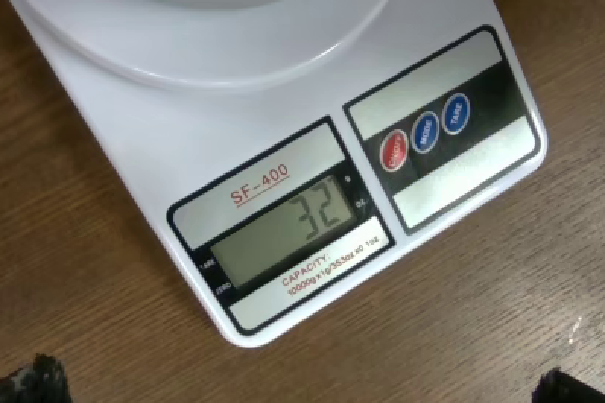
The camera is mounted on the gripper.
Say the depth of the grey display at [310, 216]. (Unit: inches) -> 7.1 inches
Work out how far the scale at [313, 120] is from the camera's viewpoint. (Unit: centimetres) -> 17.7 centimetres
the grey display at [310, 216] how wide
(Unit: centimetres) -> 1.7 centimetres
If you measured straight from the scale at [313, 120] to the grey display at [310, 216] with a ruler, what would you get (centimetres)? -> 3.4 centimetres
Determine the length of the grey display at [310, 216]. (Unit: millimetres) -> 52 millimetres
